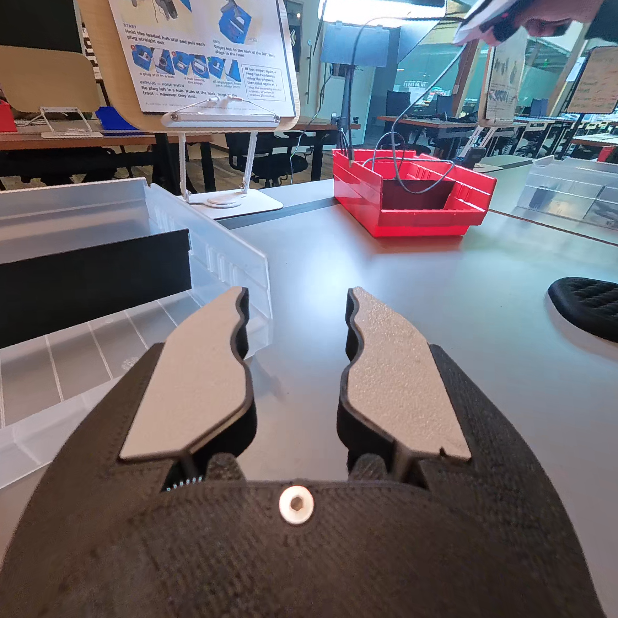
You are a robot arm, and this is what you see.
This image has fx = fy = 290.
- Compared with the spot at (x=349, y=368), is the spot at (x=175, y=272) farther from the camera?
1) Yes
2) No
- 1
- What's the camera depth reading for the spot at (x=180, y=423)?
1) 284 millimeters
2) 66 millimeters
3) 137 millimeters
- 2
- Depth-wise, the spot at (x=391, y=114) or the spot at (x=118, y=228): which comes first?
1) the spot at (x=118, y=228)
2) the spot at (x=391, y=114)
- 1
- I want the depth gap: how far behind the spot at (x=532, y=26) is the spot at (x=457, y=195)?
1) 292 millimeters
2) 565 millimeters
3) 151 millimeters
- 3
